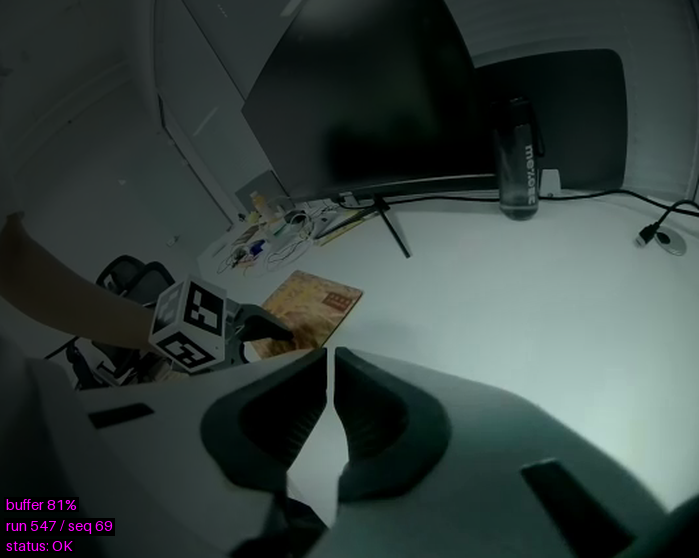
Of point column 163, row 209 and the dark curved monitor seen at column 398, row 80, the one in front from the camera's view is the dark curved monitor seen at column 398, row 80.
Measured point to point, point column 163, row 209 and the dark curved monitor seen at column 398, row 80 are 123 inches apart.
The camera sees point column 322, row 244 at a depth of 21 inches.
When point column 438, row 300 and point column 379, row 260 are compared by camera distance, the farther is point column 379, row 260.
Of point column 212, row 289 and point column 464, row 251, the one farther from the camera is point column 464, row 251.
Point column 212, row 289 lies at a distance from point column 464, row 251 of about 15 inches.
